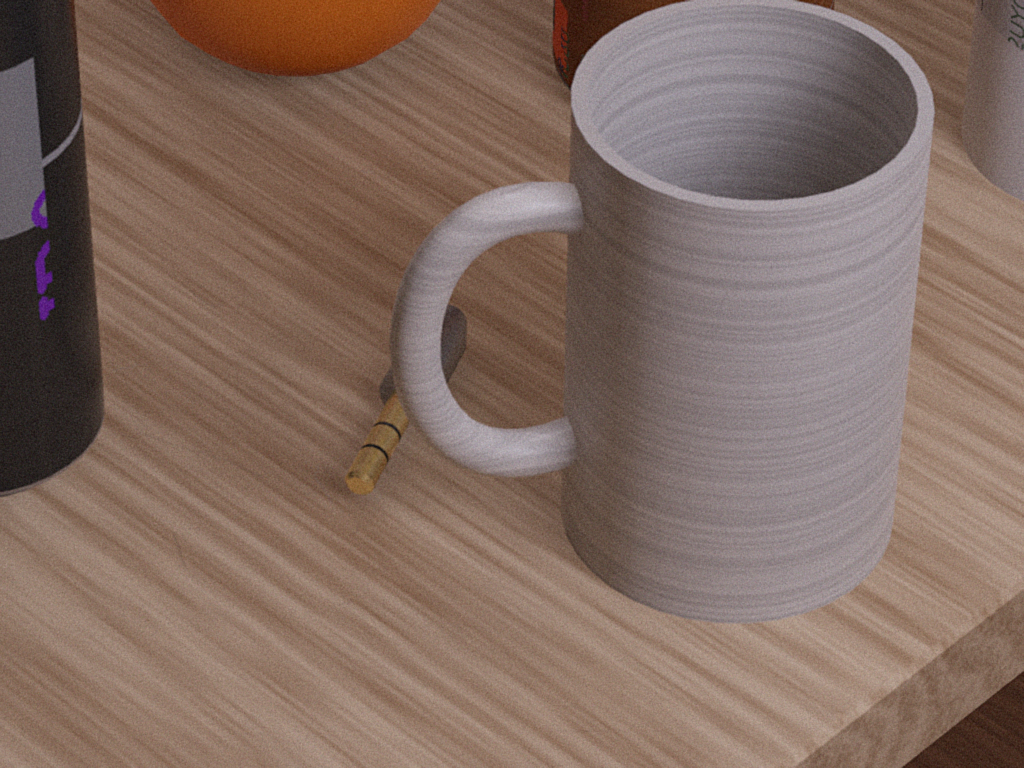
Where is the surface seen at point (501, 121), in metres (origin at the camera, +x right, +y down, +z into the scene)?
(-0.002, -0.062, 0.904)

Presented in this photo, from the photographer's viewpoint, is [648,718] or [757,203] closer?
[757,203]

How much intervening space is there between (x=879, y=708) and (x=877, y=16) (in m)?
0.23

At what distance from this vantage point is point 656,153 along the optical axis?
77.6 cm

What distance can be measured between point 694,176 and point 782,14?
0.141ft

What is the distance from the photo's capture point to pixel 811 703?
759 millimetres

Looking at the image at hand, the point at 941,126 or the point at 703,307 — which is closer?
the point at 703,307

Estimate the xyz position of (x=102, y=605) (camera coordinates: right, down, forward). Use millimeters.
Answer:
(-83, 45, 778)

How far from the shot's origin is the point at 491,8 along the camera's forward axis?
940mm

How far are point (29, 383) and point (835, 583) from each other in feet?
0.55

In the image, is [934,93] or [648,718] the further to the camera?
[934,93]

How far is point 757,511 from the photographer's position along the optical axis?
2.481 feet

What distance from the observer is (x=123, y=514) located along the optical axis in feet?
2.62

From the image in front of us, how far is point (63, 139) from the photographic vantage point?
755 millimetres

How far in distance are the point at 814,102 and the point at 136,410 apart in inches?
6.42

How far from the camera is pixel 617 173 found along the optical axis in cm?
71.8

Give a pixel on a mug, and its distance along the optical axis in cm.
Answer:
[712,307], 72.4 cm

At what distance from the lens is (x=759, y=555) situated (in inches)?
30.09
